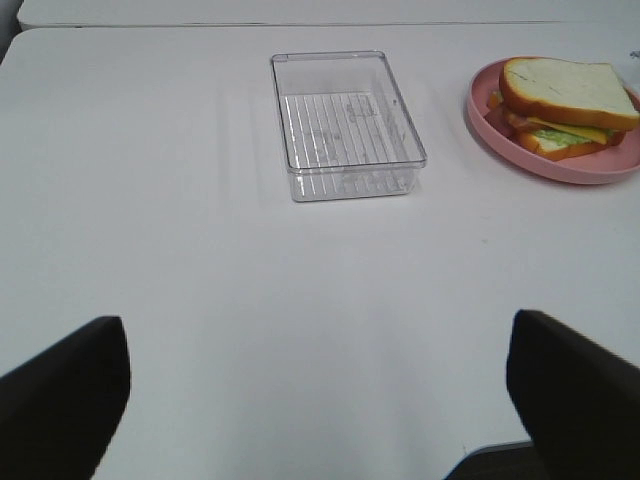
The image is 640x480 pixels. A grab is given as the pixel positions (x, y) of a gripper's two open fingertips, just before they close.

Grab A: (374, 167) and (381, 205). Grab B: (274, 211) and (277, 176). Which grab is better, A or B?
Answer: A

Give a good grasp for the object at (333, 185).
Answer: [[370, 109], [417, 113]]

